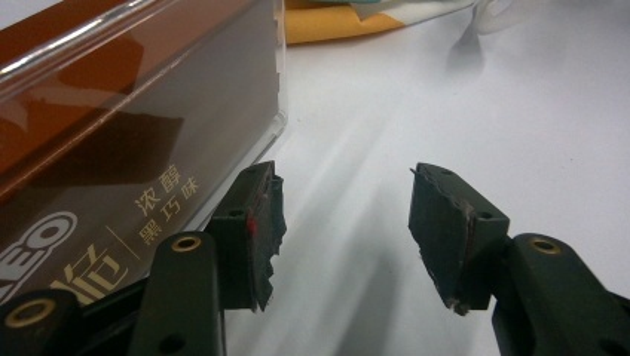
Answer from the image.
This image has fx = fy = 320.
Q1. Please tell me the depth of the spot at pixel (72, 103) as seen from the camera.
1) 18 centimetres
2) 6 centimetres
3) 13 centimetres
4) 9 centimetres
A1. 2

Q2. Between the spot at pixel (450, 51) and the brown chocolate box at (127, 149), which is nearer the lens?
1) the brown chocolate box at (127, 149)
2) the spot at pixel (450, 51)
A2. 1

Q3. Can you tell how far the spot at pixel (101, 28) is from the camera?
1) 6 centimetres
2) 3 centimetres
A3. 1

